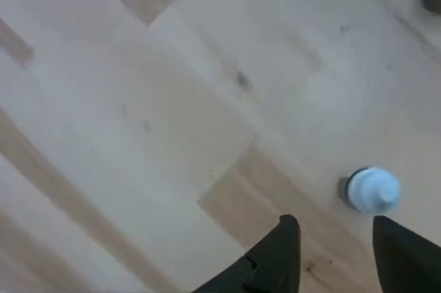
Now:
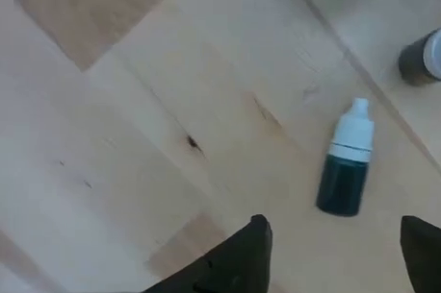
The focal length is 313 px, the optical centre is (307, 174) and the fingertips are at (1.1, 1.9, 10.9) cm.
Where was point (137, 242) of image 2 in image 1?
[190, 180]
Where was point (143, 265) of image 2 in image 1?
[198, 204]
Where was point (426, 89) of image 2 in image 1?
out of view
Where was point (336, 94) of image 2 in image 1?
[368, 28]
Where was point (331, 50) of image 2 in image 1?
out of view
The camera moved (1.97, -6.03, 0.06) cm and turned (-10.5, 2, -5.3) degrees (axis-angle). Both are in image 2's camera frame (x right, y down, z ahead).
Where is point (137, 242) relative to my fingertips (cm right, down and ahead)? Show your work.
Same point in image 1: (190, 180)
Lens distortion: small
With the camera's turn undone = (190, 180) rotated by (10.5, -2, 5.3) degrees = (178, 110)
Shift in y = 110 - 242 = -132 px
Pixels from centre = 110 - 174 = -64 px
Depth = (focal length * move down - pixels from centre * move ahead) / shift = (313 * (-6.03) - (-64) * 0.06) / (-132) = (-1887.39 - (-3.84)) / (-132) = -1883.55 / (-132) = 14.3 cm
Right of the camera = (x - centre x) * depth / focal length = (137 - 307) * 14.3 / 313 = -7.8 cm
Down from the camera = (y - centre y) * depth / focal length = (242 - 174) * 14.3 / 313 = 3.1 cm
From the fingertips = (right, down, depth) - fingertips = (-7.8, 3.1, 14.3) - (1.1, 1.9, 10.9) = (-8.9, 1.2, 3.4) cm
If I closed now, would that point be between the fingertips? no
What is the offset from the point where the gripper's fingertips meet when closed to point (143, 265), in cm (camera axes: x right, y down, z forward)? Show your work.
Same point in image 1: (198, 204)
Lens distortion: small
With the camera's turn undone = (198, 204) rotated by (10.5, -2, 5.3) degrees = (186, 136)
Shift in y = 136 - 265 = -129 px
Pixels from centre = 136 - 174 = -38 px
Depth = (focal length * move down - pixels from centre * move ahead) / shift = (313 * (-6.03) - (-38) * 0.06) / (-129) = (-1887.39 - (-2.28)) / (-129) = -1885.11 / (-129) = 14.6 cm
Right of the camera = (x - centre x) * depth / focal length = (143 - 307) * 14.6 / 313 = -7.6 cm
Down from the camera = (y - centre y) * depth / focal length = (265 - 174) * 14.6 / 313 = 4.2 cm
From the fingertips = (right, down, depth) - fingertips = (-7.6, 4.2, 14.6) - (1.1, 1.9, 10.9) = (-8.7, 2.3, 3.7) cm
If I closed now, would that point be between the fingertips? no
